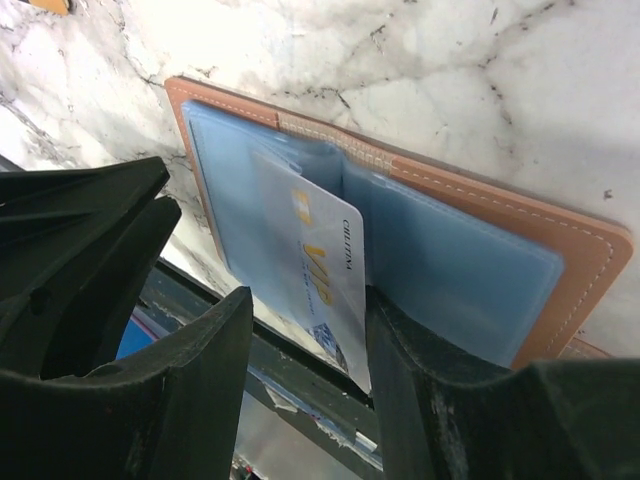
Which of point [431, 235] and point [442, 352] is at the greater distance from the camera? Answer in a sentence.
Comparing point [431, 235] with point [442, 352], the object at greater depth is point [431, 235].
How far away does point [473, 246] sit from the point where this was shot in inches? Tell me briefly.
The picture puts point [473, 246] at a depth of 4.1 in.
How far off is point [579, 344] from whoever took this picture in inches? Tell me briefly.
The distance between the lens and point [579, 344] is 4.4 in.
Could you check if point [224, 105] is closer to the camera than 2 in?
no
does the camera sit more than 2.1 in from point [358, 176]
yes
